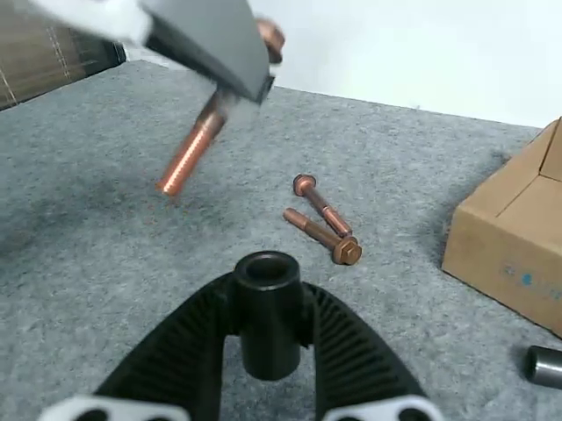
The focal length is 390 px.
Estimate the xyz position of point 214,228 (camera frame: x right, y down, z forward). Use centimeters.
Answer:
(-6.0, 1.4, 31.0)

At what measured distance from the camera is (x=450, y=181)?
1.099 feet

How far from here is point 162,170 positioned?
387 mm

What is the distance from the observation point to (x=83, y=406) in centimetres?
6.9

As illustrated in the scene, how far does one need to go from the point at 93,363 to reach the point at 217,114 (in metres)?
0.170

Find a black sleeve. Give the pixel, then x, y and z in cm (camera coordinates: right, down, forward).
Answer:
[265,303], at (-0.7, 2.5, 10.9)

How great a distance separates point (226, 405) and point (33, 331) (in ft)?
0.452

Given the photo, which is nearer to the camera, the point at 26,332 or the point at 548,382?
the point at 548,382

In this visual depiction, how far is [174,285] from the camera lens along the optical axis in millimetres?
266

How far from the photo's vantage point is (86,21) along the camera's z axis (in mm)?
83

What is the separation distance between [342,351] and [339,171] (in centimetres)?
27.7

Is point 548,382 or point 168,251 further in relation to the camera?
point 168,251

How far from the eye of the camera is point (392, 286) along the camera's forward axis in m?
0.250

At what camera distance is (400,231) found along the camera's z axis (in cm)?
29.1

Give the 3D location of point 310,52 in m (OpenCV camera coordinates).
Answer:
(0.024, -0.195, 0.486)

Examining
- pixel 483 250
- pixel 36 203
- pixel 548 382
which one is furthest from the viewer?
pixel 36 203

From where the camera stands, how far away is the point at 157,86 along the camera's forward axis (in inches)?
22.77

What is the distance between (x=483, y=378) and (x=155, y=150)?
0.361 m
